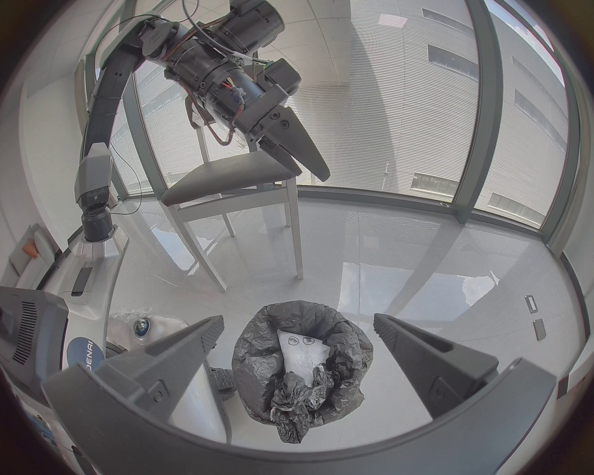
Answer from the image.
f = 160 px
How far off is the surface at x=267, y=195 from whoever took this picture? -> The depth is 364 millimetres.
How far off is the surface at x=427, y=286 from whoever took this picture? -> The depth is 516 millimetres.
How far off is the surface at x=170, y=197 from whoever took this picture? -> The depth is 327 millimetres.
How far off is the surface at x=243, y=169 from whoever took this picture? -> The depth is 378 millimetres.
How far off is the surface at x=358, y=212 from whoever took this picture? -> The depth is 931 millimetres.
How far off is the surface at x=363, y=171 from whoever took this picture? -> The depth is 944 millimetres.
